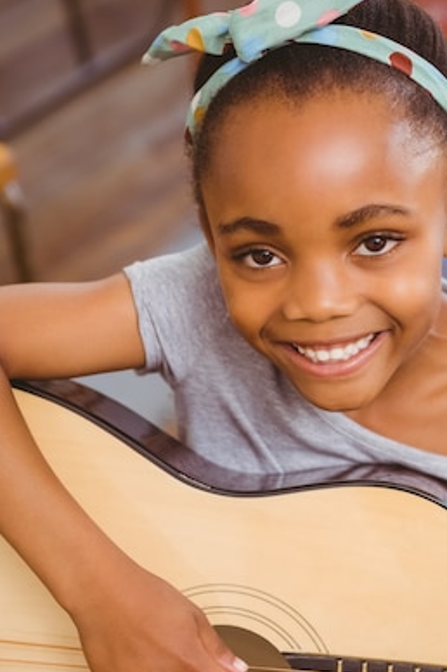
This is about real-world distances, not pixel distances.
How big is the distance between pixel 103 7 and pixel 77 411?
9.46ft

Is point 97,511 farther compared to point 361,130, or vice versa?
point 97,511

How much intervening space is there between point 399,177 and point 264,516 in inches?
11.5

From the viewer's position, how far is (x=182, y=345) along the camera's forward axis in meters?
1.13

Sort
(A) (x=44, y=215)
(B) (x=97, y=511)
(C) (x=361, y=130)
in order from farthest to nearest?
(A) (x=44, y=215), (B) (x=97, y=511), (C) (x=361, y=130)

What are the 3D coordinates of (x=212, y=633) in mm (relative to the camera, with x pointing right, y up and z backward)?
(-9, -222, -992)

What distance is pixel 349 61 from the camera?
91 centimetres

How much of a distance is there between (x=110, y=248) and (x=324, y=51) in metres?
1.98

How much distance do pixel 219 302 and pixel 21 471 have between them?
0.73 feet

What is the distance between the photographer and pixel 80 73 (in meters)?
3.48

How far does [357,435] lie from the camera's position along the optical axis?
3.51 feet

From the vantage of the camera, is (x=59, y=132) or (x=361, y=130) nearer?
(x=361, y=130)

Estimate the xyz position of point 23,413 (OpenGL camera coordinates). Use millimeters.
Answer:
(-165, -64, -1106)

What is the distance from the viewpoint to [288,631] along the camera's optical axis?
1018mm

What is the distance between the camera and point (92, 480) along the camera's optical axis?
1.08 metres

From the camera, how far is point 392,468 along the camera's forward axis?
1058mm

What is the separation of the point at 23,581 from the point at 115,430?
145 mm

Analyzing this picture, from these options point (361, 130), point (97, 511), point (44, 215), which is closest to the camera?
point (361, 130)

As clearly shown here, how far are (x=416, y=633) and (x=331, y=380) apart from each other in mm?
206

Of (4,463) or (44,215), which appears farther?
(44,215)

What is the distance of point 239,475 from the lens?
109 cm

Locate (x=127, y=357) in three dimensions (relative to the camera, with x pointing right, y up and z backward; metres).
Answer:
(-0.08, -0.02, -1.13)

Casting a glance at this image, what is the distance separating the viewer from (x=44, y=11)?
3878 millimetres
